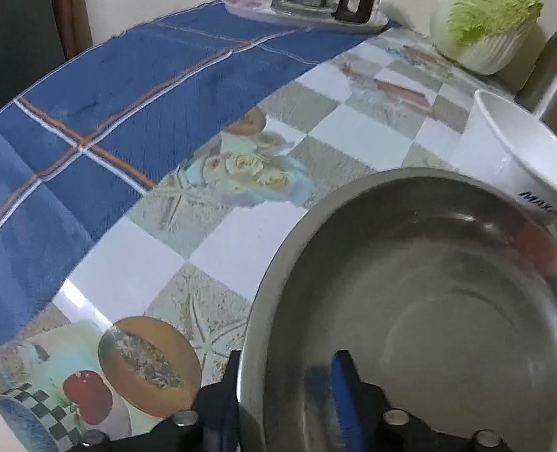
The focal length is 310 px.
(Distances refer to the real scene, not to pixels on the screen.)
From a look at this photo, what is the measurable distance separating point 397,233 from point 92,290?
0.523 ft

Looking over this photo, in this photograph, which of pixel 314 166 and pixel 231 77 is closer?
pixel 314 166

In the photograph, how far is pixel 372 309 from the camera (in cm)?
14.0

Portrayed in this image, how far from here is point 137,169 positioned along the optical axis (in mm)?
182

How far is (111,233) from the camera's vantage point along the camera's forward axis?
0.500 ft

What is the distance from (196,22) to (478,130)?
37.6 cm

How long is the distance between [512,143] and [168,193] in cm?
27.8

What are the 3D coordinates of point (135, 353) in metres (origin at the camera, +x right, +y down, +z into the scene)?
(-0.063, 0.053, 0.118)

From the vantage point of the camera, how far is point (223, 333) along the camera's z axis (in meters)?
0.129

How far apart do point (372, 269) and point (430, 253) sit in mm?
41

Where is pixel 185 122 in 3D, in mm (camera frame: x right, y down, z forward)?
(-67, -77, 213)

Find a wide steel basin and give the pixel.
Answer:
[441, 337]

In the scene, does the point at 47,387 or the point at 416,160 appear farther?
the point at 416,160

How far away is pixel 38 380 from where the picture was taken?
0.095 m

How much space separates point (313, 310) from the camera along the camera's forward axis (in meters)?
0.128

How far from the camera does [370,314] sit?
0.138 m

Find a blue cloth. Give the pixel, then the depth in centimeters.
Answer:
(110, 123), 21.1 centimeters

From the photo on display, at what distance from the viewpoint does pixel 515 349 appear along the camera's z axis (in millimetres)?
134

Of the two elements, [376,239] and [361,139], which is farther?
[361,139]
